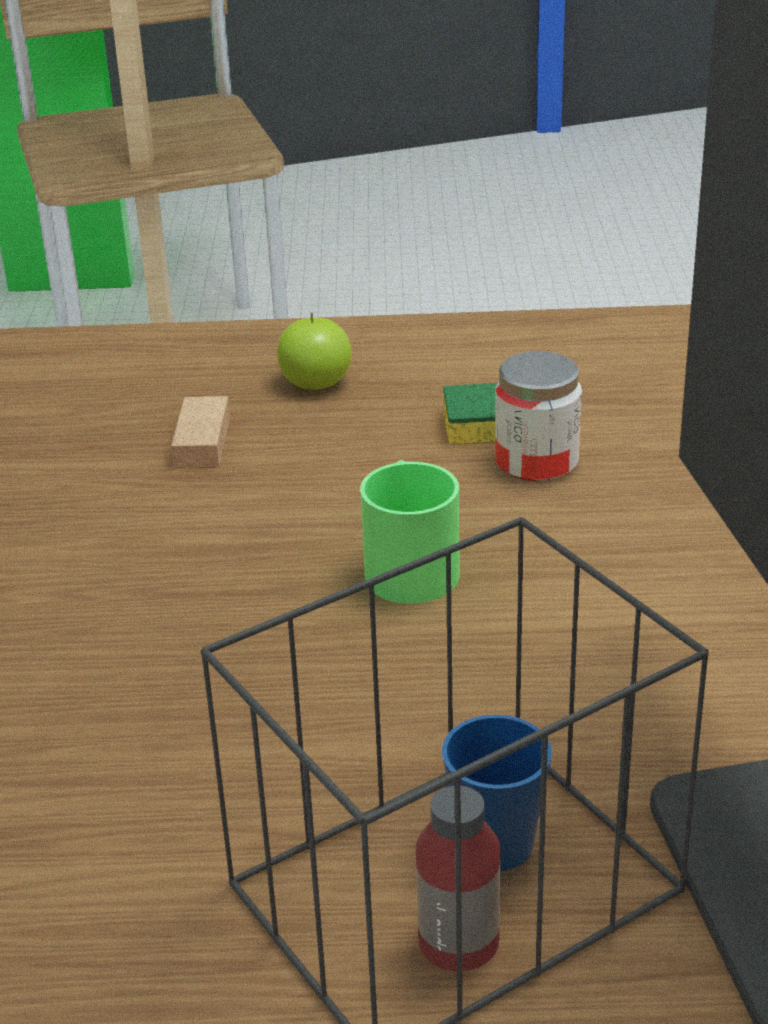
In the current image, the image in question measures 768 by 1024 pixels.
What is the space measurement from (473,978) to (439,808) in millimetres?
114

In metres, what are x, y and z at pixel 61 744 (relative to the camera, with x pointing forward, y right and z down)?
(1.092, -0.225, 0.162)

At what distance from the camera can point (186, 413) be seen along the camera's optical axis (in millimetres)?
1434

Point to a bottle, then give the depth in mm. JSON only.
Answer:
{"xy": [443, 884], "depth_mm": 877}

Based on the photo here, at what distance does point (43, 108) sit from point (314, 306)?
27.06 inches

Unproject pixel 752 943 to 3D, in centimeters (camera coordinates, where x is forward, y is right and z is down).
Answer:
(91.1, 21.4, 25.1)

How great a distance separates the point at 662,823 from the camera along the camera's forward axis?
39.22 inches

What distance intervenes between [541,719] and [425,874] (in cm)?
23.9

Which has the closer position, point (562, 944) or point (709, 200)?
point (562, 944)

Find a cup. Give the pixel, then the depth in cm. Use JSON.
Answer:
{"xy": [508, 801], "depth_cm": 93.6}

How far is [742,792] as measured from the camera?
101.6cm

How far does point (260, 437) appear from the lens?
4.727 ft

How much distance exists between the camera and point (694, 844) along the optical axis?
3.210 ft

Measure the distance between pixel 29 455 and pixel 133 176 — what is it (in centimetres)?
142.3

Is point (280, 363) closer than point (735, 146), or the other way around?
point (735, 146)

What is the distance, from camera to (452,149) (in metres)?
4.108

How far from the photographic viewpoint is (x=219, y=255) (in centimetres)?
358.2

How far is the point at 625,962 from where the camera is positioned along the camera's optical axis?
36.01 inches

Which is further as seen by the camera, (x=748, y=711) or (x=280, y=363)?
(x=280, y=363)
